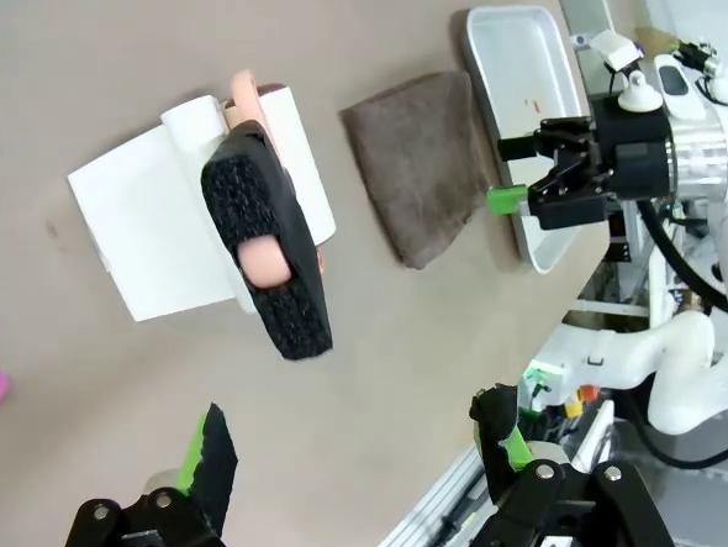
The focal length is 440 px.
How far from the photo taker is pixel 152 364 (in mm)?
268

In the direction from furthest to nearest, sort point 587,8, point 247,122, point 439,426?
1. point 587,8
2. point 439,426
3. point 247,122

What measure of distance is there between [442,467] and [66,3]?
0.580 m

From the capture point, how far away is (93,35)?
0.223 meters

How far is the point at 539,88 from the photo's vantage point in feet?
2.066

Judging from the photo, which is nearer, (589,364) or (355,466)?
(355,466)

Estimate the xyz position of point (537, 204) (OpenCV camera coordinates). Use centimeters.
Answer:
(13.0, -5.3, 31.6)

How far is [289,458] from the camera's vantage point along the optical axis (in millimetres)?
346

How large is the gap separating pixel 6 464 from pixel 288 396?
0.221 meters

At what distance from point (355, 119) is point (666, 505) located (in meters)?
3.286

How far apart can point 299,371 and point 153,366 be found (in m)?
0.121

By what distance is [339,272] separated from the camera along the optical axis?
0.374 m

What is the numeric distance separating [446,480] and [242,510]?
1.785 ft

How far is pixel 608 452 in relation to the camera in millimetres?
1177

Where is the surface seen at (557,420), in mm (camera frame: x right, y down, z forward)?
(480, 359, 992)

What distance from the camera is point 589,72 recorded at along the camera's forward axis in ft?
9.049

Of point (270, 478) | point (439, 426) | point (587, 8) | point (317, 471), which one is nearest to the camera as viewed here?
point (270, 478)

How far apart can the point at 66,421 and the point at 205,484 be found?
0.641 feet

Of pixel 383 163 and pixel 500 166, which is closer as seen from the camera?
pixel 383 163

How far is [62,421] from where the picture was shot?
22.4 centimetres

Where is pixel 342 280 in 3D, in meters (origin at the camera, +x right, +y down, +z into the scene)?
(-0.018, 0.006, 0.376)

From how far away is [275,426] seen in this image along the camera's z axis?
1.102 ft

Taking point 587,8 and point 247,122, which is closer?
point 247,122
